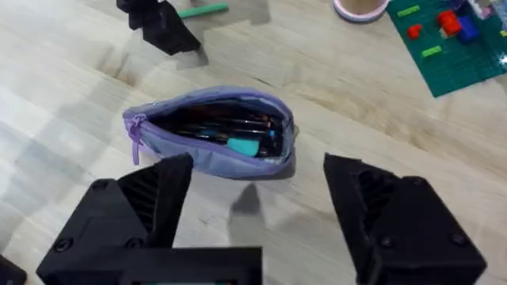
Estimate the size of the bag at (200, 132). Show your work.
True size ≈ 19.0 cm
Edges: (127, 132), (293, 132)
Size in pixels = 293 − 127 = 166 px
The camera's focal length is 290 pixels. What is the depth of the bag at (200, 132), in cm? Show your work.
Depth = focal length × true size ÷ size in pixels = 290 × 19.0 ÷ 166 = 33.2 cm
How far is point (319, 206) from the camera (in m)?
0.374
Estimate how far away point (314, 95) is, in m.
0.410
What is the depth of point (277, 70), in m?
0.425
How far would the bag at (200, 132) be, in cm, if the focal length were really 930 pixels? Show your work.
Depth = focal length × true size ÷ size in pixels = 930 × 19.0 ÷ 166 = 106.4 cm
